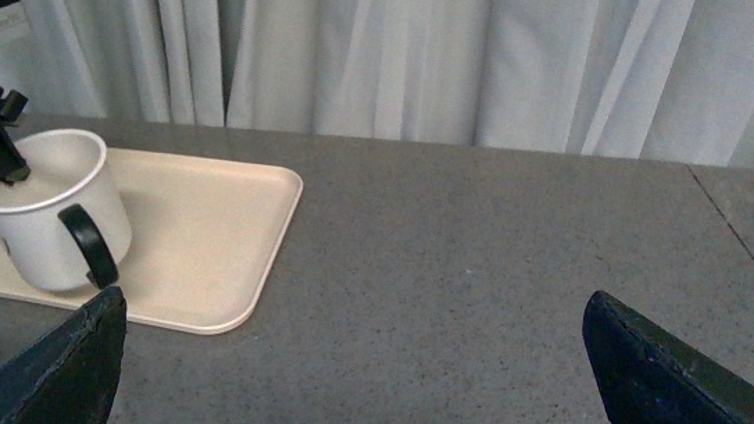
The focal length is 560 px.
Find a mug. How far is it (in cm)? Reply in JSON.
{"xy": [61, 223], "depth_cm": 38.2}
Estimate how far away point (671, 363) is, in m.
0.08
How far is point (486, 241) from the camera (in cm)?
49.9
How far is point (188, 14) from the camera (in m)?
0.61
